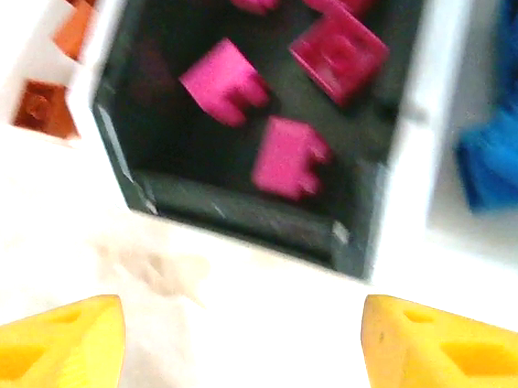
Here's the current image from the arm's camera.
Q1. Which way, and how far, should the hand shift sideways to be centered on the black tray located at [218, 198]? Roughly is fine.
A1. left: 1 centimetre

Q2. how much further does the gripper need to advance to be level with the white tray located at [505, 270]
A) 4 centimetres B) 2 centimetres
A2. A)

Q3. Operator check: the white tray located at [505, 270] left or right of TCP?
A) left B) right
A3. B)

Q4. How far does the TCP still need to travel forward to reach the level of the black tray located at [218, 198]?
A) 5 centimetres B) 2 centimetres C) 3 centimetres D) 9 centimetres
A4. D)

